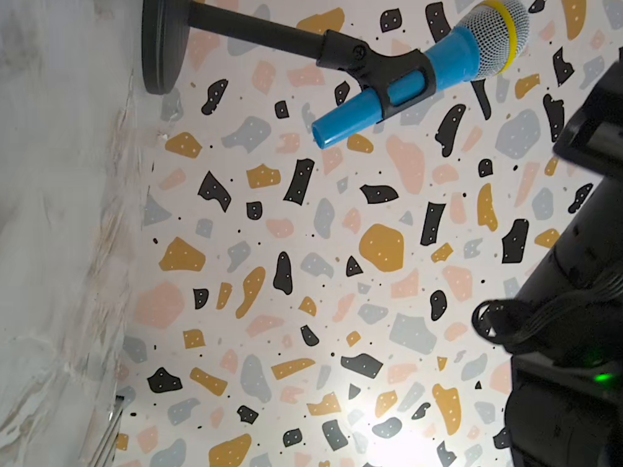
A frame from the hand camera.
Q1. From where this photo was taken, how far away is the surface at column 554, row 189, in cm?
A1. 63.2 centimeters

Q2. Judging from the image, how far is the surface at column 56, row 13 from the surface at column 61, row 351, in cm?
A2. 14.7 centimeters

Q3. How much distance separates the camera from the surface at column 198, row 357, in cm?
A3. 49.0 centimeters

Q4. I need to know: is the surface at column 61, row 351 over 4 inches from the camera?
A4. Yes

